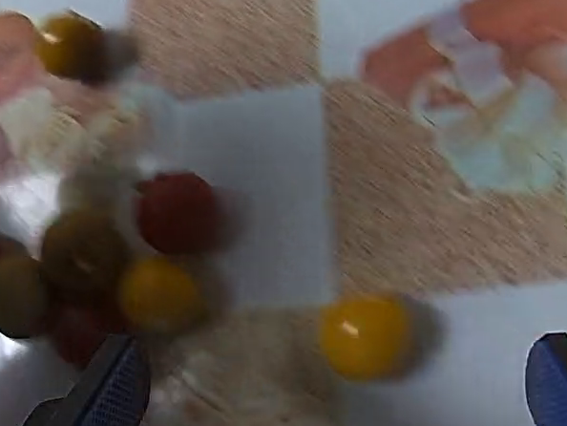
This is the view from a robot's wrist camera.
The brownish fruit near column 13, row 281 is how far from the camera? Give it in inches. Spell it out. Six inches.
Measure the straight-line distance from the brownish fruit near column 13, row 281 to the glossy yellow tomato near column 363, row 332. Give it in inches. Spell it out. Four inches.
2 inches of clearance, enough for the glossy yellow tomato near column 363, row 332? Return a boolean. True
